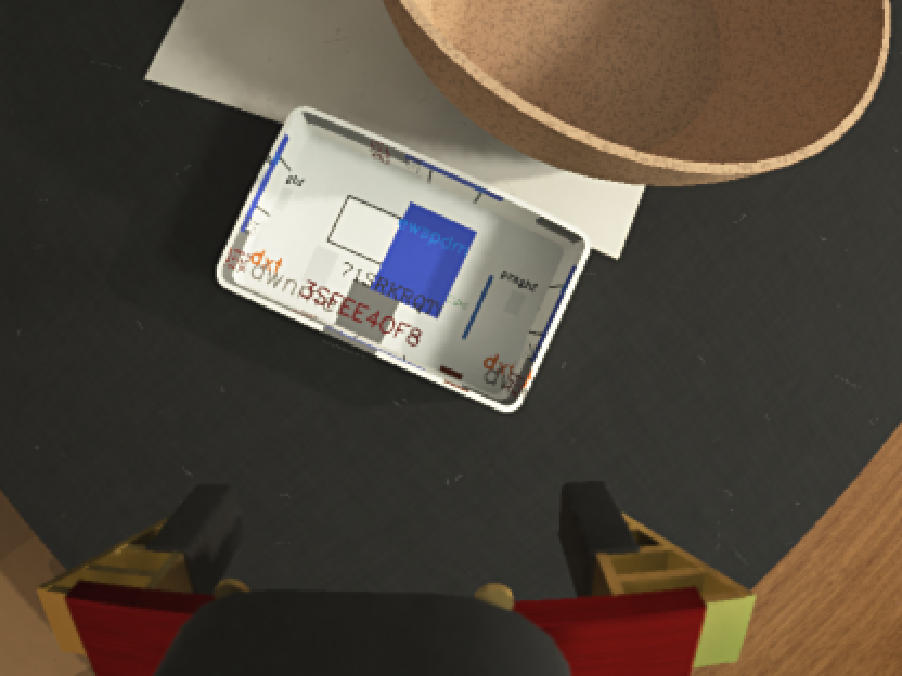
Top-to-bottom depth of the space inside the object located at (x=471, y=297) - 0.036 metres
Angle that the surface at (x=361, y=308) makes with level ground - 0°
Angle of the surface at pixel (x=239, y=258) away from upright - 2°
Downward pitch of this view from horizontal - 85°
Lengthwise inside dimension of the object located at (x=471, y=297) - 0.133 metres
